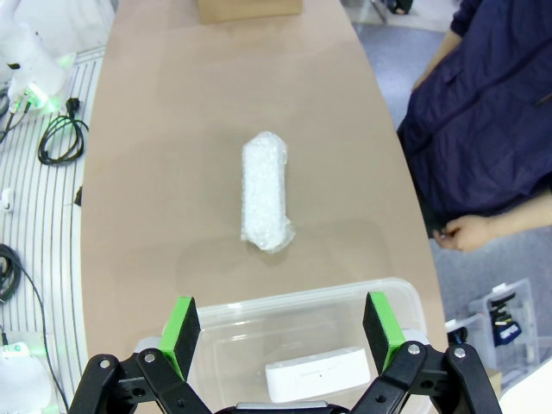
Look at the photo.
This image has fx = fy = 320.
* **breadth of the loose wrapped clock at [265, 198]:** 60 millimeters
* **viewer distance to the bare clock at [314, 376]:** 361 millimeters
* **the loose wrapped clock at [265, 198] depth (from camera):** 425 millimeters
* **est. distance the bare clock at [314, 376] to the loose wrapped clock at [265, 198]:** 243 millimeters
